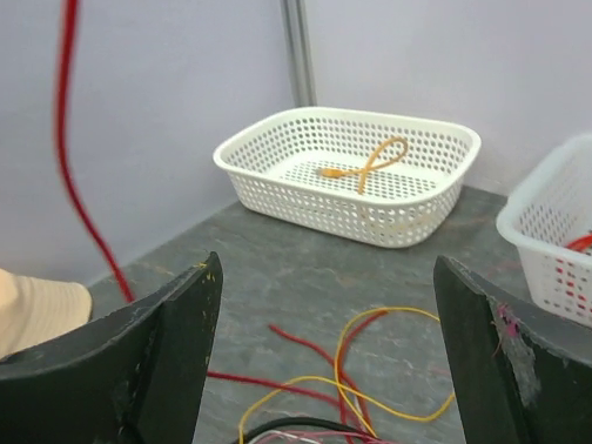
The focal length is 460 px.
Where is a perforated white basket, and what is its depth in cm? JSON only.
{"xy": [273, 160], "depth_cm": 77.4}
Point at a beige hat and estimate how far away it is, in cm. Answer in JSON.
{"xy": [12, 313], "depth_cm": 48.0}
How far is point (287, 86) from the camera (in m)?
0.834
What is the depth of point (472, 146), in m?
0.598
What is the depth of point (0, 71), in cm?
50.6
